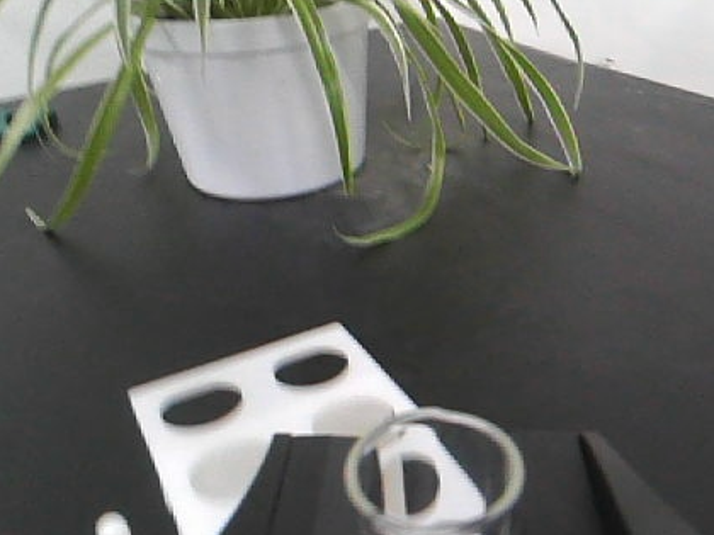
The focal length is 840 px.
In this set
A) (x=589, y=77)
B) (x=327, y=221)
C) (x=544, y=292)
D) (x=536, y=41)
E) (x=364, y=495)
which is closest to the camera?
(x=364, y=495)

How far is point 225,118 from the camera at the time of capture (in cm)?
59.3

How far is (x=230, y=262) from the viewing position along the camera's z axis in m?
0.552

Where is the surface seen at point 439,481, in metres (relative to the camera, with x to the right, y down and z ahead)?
(0.010, 0.027, 0.106)

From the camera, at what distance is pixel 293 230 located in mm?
585

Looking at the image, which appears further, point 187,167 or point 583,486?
point 187,167

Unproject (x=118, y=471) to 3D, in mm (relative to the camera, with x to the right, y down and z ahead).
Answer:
(-105, 91, 384)

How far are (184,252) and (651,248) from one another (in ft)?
0.998

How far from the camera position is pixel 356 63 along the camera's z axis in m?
0.612

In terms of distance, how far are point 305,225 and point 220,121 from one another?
3.68 inches

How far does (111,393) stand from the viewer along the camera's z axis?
43.8cm

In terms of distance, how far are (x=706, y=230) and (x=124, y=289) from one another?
1.214ft

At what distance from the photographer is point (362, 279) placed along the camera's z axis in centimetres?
51.4

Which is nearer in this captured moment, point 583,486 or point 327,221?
point 583,486

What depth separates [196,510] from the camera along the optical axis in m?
0.222

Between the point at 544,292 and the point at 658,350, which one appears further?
the point at 544,292

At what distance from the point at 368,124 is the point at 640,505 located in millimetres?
686

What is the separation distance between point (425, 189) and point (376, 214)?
0.172 ft

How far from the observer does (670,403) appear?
1.247 ft

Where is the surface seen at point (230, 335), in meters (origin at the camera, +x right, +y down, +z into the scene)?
(-0.070, 0.038, 0.475)

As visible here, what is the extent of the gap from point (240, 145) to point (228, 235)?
67 millimetres

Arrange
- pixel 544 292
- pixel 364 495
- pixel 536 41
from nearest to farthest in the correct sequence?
pixel 364 495 → pixel 544 292 → pixel 536 41

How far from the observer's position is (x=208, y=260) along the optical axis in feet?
1.830
